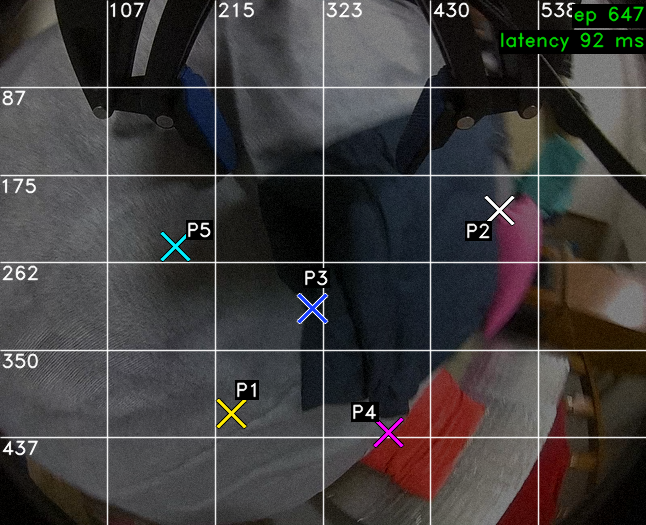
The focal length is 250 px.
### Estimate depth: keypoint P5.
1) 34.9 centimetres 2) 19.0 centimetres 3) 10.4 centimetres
3) 10.4 centimetres

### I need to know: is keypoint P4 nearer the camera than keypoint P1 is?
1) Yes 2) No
2) No

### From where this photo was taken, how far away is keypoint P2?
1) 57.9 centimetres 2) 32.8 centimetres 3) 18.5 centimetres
1) 57.9 centimetres

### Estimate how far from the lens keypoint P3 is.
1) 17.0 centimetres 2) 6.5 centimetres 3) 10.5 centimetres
1) 17.0 centimetres

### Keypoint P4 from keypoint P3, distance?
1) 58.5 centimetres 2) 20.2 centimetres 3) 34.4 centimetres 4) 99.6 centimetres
1) 58.5 centimetres

